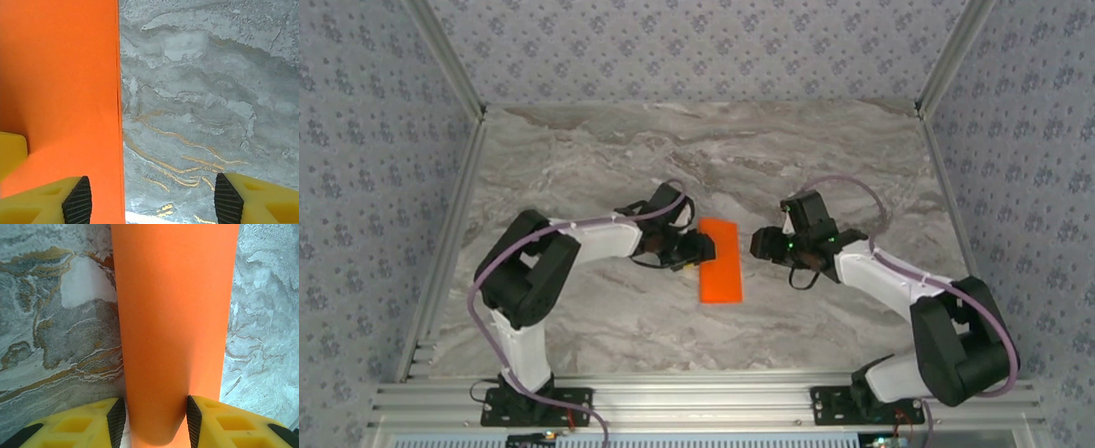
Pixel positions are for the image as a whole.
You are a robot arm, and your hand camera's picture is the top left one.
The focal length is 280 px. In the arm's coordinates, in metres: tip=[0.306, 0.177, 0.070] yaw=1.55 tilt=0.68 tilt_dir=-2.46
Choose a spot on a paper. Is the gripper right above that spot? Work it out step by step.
Paper: at (59, 89)
Going straight down, the gripper lands at: (203, 156)
Offset right in the image ≈ -0.089 m
Offset up in the image ≈ 0.037 m
Image right, in the arm's axes = (cos(yaw), sin(yaw)) = (cos(1.55), sin(1.55)) = (0.021, 1.000)
Image up, in the arm's axes = (-sin(yaw), cos(yaw)) = (-1.000, 0.021)
Move = offset right × image right + offset up × image up = -0.089 × (0.021, 1.000) + 0.037 × (-1.000, 0.021) = (-0.039, -0.088) m
Target = tip + move = (0.306, 0.177) + (-0.039, -0.088) = (0.267, 0.089) m
Length of the move = √((-0.039)² + (-0.088)²) = 0.096 m
Lined up (within 0.02 m)? 0.096 ≥ 0.02, so no
